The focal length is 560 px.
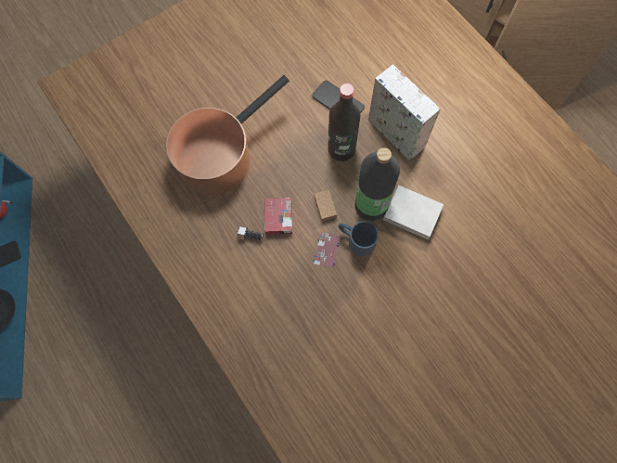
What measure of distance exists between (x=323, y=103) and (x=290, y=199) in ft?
0.999

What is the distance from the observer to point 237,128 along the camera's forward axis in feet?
4.853

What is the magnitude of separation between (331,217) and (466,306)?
0.403 m

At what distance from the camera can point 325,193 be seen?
1.468 meters

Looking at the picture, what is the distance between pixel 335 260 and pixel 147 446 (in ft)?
3.355

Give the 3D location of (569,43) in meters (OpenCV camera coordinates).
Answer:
(0.874, -0.631, 1.861)

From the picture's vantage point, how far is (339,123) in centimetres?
133.4

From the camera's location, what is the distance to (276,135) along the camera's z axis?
154.6cm

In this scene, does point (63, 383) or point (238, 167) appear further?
point (63, 383)

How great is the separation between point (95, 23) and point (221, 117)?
1347 millimetres

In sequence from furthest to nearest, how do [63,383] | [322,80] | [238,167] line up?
[63,383] → [322,80] → [238,167]

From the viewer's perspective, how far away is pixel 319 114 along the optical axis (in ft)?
5.127

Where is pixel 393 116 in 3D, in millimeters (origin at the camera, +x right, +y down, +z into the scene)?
(215, -290, 1412)

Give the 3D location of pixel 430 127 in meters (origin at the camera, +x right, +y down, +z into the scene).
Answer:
(0.302, -0.258, 1.392)

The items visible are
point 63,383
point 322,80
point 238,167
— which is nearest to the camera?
point 238,167

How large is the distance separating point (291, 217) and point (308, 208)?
0.186 ft

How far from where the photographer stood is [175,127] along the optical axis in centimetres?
144.4

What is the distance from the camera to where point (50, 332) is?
205.6 centimetres

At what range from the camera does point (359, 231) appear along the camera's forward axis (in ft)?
4.773

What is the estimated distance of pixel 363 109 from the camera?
156.1cm

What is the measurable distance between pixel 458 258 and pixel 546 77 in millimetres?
1021

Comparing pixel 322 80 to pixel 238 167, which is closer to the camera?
pixel 238 167
